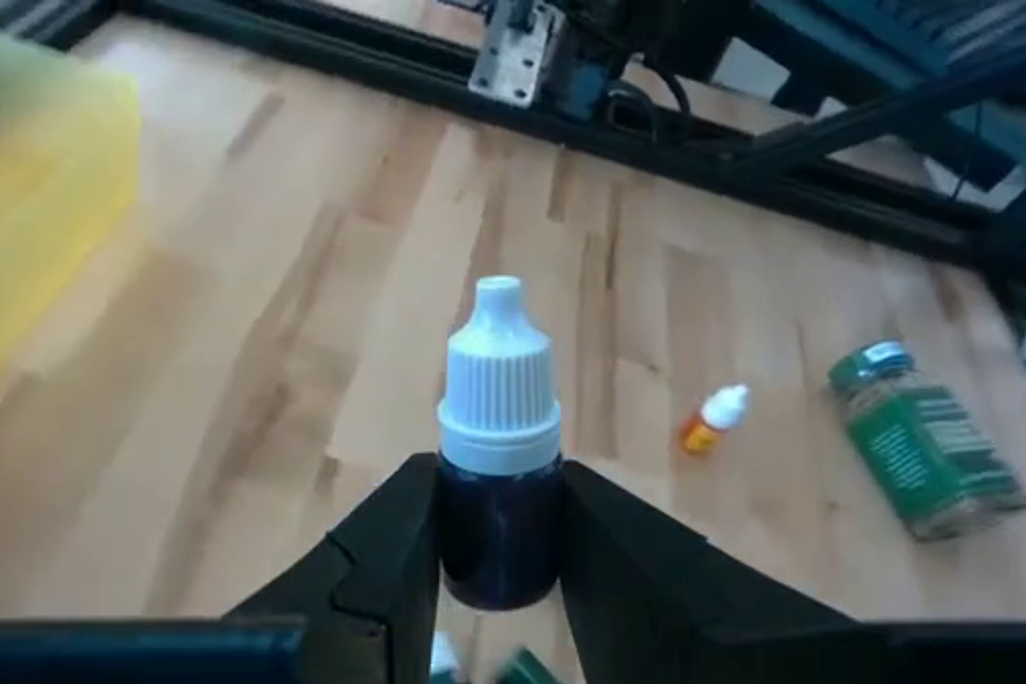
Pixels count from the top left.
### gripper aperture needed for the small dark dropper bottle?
0.6 in.

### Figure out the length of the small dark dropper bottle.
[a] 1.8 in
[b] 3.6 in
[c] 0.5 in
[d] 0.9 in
[a]

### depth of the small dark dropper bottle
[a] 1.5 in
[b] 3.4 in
[b]

